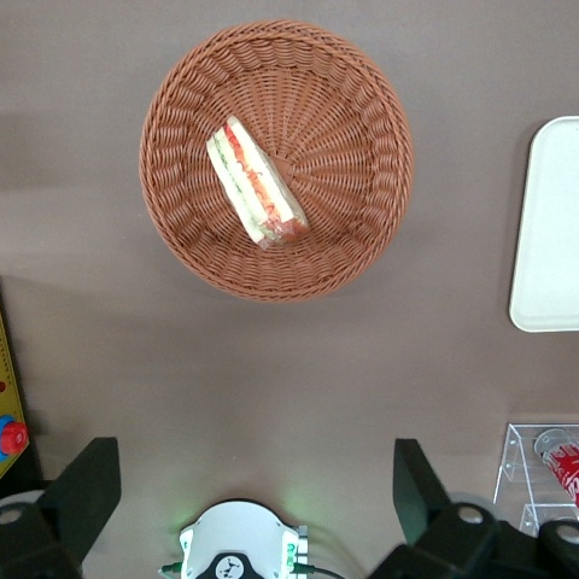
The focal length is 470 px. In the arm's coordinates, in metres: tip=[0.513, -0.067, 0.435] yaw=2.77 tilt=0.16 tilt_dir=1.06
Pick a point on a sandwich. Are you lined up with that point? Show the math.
Sandwich: pixel (256, 183)
Spot straight below the gripper: (290, 227)
Offset right in the picture ≈ -0.030 m
Offset up in the picture ≈ 0.061 m
Picture right, in the arm's axes = (cos(yaw), sin(yaw)) = (cos(2.77), sin(2.77)) = (-0.932, 0.363)
Picture up, in the arm's axes = (-sin(yaw), cos(yaw)) = (-0.363, -0.932)
Move = offset right × picture right + offset up × picture up = -0.030 × (-0.932, 0.363) + 0.061 × (-0.363, -0.932) = (0.006, -0.068) m
Goal = tip + move = (0.513, -0.067) + (0.006, -0.068) = (0.519, -0.135) m
Length of the move = √(0.006² + (-0.068)²) = 0.068 m
Lined up (within 0.02 m)? 0.068 ≥ 0.02, so no
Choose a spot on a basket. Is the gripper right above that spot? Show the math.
Basket: pixel (363, 229)
Spot straight below the gripper: (290, 227)
Offset right in the picture ≈ 0.086 m
Offset up in the picture ≈ 0.001 m
Picture right, in the arm's axes = (cos(yaw), sin(yaw)) = (cos(2.77), sin(2.77)) = (-0.932, 0.363)
Picture up, in the arm's axes = (-sin(yaw), cos(yaw)) = (-0.363, -0.932)
Move = offset right × picture right + offset up × picture up = 0.086 × (-0.932, 0.363) + 0.001 × (-0.363, -0.932) = (-0.081, 0.030) m
Goal = tip + move = (0.513, -0.067) + (-0.081, 0.030) = (0.432, -0.037) m
Length of the move = √((-0.081)² + 0.030²) = 0.086 m
Lined up (within 0.02 m)? 0.086 ≥ 0.02, so no
